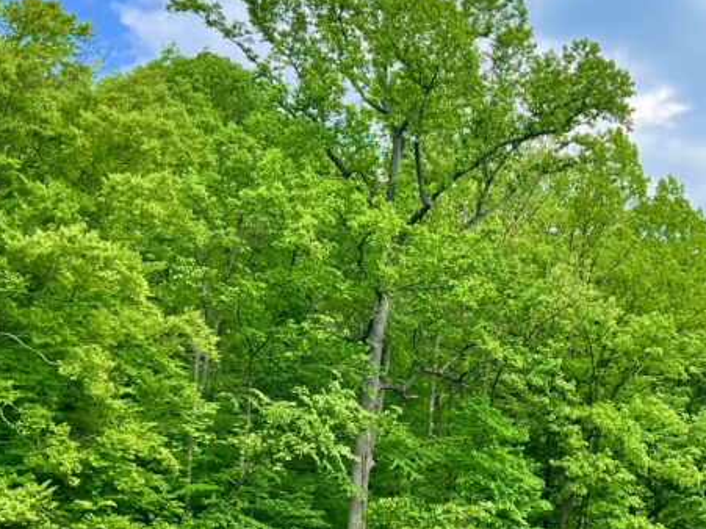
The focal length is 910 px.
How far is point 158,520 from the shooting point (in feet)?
59.7

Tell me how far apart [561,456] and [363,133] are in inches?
401

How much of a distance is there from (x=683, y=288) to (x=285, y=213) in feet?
39.9

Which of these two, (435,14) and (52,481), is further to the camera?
(435,14)

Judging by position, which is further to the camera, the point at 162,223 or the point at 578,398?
the point at 578,398

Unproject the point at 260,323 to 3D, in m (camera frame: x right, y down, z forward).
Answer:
(-2.21, 1.50, 23.26)

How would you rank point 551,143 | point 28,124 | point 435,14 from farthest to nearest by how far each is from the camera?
point 551,143 → point 435,14 → point 28,124

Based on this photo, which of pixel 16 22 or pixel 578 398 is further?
pixel 578 398

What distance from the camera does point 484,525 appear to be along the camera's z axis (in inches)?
797

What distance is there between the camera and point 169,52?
1237 inches

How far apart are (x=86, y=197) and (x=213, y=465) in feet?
23.3

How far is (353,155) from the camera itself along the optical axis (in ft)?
80.8

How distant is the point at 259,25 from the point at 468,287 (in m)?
8.54

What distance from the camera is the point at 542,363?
22.9 m

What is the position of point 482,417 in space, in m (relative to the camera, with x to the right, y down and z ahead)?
(3.21, 3.75, 22.10)

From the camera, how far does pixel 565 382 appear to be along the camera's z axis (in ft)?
77.3

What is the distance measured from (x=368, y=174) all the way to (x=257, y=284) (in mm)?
4809

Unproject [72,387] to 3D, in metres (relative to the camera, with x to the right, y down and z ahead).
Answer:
(-4.92, 2.25, 17.12)

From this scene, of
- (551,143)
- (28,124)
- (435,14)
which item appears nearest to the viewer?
(28,124)

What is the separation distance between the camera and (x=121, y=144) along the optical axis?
17758 millimetres

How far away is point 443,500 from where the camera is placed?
2161 cm

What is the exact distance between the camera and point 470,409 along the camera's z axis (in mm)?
22384

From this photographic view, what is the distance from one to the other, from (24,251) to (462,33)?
11.7m
